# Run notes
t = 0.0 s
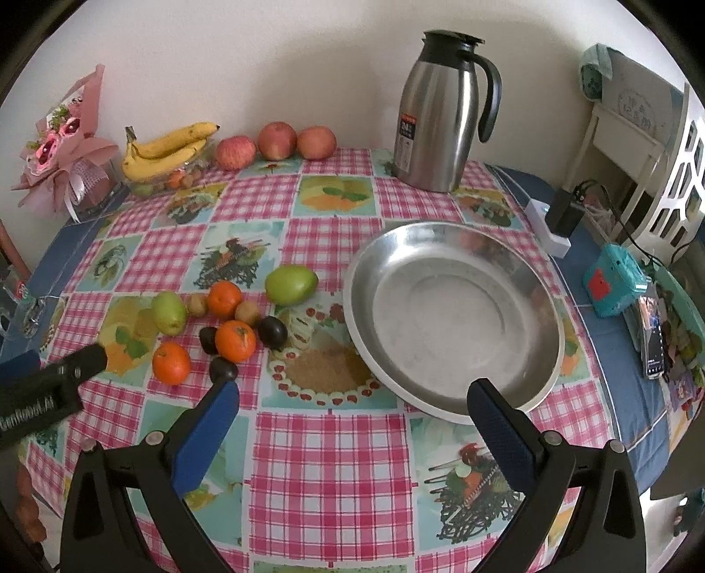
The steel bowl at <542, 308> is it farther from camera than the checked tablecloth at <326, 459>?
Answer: Yep
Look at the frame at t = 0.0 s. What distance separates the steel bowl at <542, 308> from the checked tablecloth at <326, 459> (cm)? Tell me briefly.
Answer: Estimated: 26.7 centimetres.
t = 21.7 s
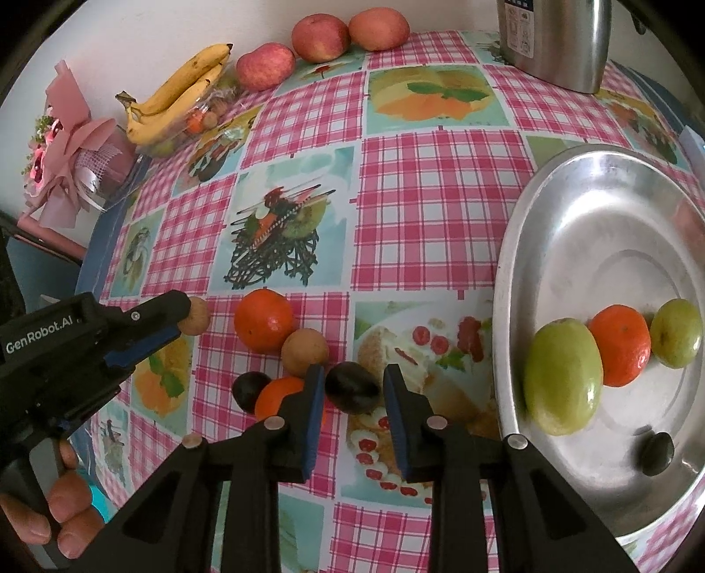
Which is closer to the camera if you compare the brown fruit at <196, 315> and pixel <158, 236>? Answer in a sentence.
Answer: The brown fruit at <196, 315> is nearer the lens.
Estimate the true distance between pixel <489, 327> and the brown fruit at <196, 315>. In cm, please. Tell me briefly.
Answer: Around 16.5 centimetres, point to point.
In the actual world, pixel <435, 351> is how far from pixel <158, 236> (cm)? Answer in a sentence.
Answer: I'd say 31.3 centimetres.
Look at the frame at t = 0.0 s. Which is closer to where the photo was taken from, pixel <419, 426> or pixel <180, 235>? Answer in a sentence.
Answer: The closer one is pixel <419, 426>.
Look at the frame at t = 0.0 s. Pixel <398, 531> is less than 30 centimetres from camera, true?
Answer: Yep
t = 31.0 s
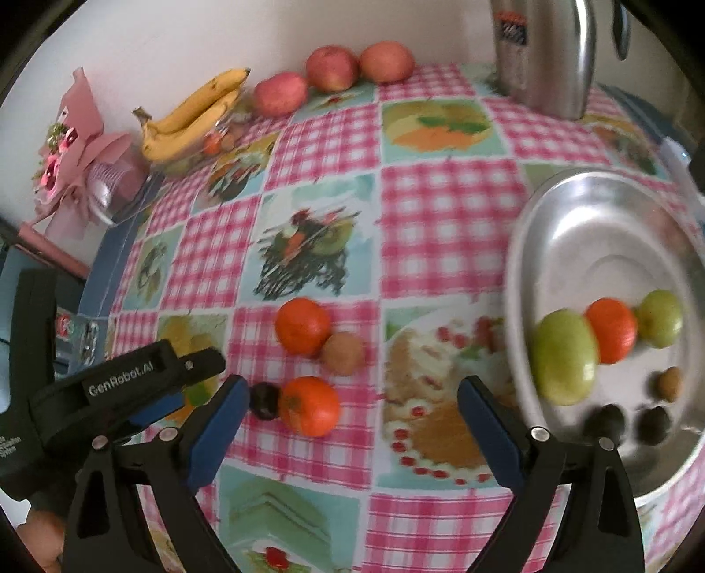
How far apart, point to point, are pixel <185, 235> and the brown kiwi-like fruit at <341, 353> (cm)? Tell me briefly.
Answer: Around 26.4 centimetres, point to point.
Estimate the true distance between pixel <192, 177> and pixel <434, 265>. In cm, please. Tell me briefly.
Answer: 38.3 centimetres or so.
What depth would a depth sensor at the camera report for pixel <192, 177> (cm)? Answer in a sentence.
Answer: I'd say 33.5 centimetres.
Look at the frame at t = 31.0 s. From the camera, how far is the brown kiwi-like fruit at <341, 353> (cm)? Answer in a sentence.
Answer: That's 15.1 centimetres.
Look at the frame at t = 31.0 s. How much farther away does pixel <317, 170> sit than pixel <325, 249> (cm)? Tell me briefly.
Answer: 3.5 centimetres behind.
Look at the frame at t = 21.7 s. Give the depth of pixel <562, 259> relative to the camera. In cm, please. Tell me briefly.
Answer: Close to 11.6 centimetres.
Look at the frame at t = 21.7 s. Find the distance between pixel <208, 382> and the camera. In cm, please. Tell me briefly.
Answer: Roughly 17.5 centimetres from the viewpoint.
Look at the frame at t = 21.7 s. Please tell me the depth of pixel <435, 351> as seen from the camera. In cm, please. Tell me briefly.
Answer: 13.2 centimetres from the camera.
